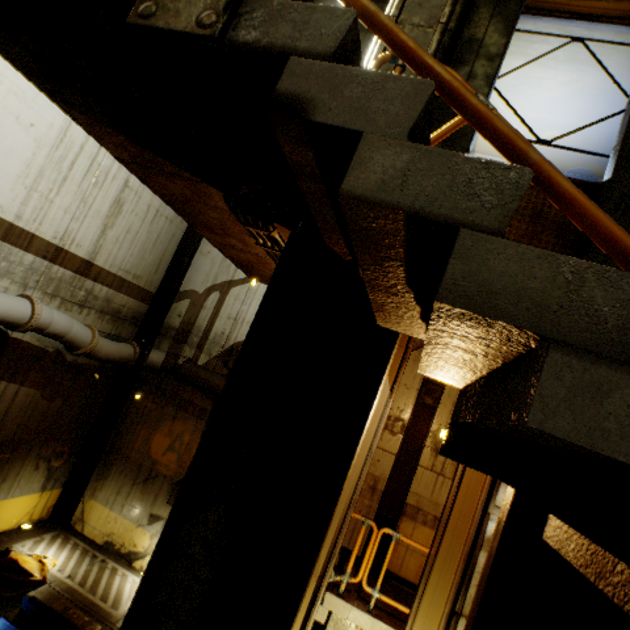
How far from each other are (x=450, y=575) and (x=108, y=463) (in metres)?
8.62

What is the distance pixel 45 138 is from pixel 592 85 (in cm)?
858

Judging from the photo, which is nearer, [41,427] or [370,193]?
[370,193]

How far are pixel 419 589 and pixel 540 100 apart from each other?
24.1 feet

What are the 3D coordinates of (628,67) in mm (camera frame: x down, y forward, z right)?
(-2966, 4996, 3750)

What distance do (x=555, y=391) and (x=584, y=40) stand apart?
5253 millimetres

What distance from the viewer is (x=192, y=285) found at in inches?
456

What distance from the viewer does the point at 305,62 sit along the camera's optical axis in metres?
1.51

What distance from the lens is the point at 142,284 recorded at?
10.9 meters

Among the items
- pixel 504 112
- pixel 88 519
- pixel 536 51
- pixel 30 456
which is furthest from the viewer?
pixel 88 519

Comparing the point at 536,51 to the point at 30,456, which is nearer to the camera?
the point at 536,51

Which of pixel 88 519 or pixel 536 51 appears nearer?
pixel 536 51

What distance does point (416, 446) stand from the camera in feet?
30.9

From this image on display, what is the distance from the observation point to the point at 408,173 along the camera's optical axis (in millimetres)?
1326

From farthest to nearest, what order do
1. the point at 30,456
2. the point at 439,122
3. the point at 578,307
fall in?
the point at 30,456, the point at 439,122, the point at 578,307

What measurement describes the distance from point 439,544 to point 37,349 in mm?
8434

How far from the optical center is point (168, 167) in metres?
3.90

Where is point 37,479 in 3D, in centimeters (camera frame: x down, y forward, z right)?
(385, 987, -650)

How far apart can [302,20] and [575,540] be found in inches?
112

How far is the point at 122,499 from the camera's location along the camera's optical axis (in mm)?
10584

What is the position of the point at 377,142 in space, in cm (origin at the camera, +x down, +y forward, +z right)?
(-57, 138, 21)

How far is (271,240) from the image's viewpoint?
4.70 metres

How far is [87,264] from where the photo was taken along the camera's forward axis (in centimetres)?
910
